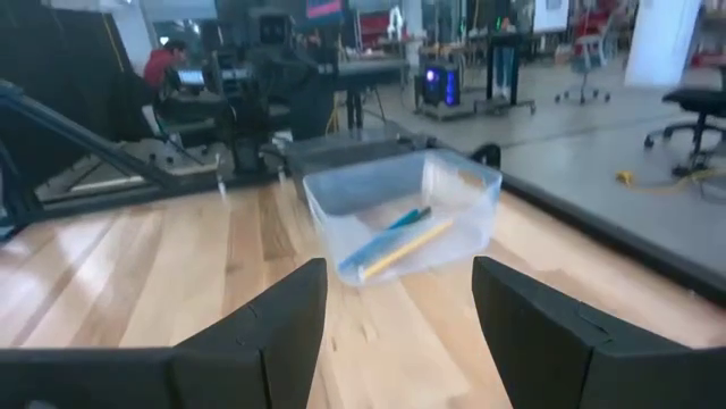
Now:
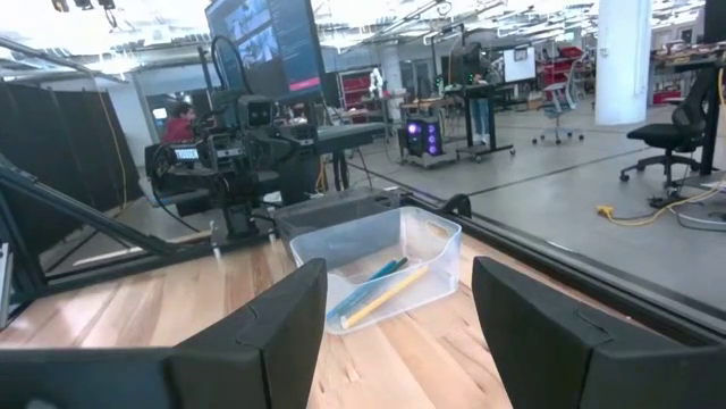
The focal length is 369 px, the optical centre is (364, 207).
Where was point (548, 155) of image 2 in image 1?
[570, 113]
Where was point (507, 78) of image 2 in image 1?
[535, 28]
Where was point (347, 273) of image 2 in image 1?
[364, 219]
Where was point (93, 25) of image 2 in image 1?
out of view
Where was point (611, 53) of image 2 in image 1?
[656, 7]
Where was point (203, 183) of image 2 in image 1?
[209, 111]
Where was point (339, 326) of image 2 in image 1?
[356, 277]
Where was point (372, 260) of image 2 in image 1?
[392, 207]
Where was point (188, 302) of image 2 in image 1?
[190, 238]
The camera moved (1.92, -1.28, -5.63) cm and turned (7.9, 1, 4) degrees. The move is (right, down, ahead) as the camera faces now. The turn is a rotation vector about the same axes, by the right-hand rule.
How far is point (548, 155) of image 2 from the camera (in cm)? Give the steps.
Same point in image 1: (570, 113)
Lens distortion: small
Without the rotation = (570, 113) rotated by (-7.9, -1, -4) degrees = (551, 153)
Disparity in x = 551 - 548 = 3 px, too small to triangulate
Depth by eye ≈ 472.8 cm
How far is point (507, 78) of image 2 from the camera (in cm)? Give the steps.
Same point in image 1: (535, 28)
Lens distortion: small
Without the rotation = (535, 28) rotated by (-7.9, -1, -4) degrees = (508, 78)
Disparity in x = 508 - 507 = 1 px, too small to triangulate
Depth by eye ≈ 498.3 cm
